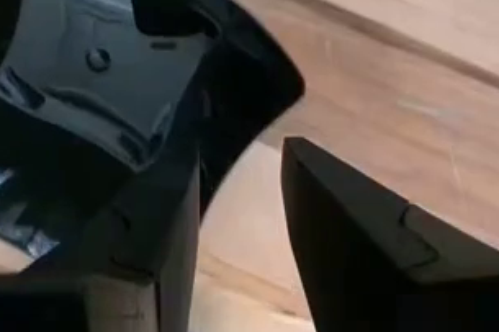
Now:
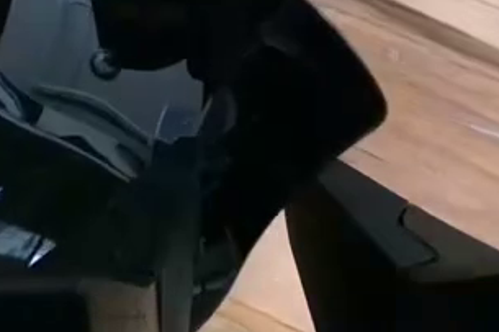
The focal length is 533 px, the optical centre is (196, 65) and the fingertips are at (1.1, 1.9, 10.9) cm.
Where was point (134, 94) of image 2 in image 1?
[121, 85]
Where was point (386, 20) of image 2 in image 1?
[322, 18]
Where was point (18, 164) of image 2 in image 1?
[28, 146]
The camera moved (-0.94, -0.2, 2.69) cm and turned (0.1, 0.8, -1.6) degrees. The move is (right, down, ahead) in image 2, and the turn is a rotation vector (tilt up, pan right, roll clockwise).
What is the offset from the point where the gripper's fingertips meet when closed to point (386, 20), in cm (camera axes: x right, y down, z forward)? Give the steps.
Same point in image 1: (322, 18)
Lens distortion: small
Corrected for the turn = (322, 18) rotated by (-0.1, -0.8, 1.6) degrees = (315, 23)
Parallax in x = 315 − 386 = -71 px
Pixels from centre = 315 − 196 = 119 px
Depth = (focal length × move right − pixels from centre × move ahead) / parallax = (533 × (-0.94) − 119 × 2.69) / (-71) = (-501.02 − 320.11) / (-71) = -821.13 / (-71) = 11.6 cm
Right of the camera = (x − centre x) × depth / focal length = (386 − 196) × 11.6 / 533 = 4.1 cm
Down from the camera = (y − centre y) × depth / focal length = (20 − 65) × 11.6 / 533 = -1.0 cm
From the fingertips = (right, down, depth) − fingertips = (4.1, -1.0, 11.6) − (1.1, 1.9, 10.9) = (3.0, -2.9, 0.7) cm
If I closed now, would that point be between the fingertips? no
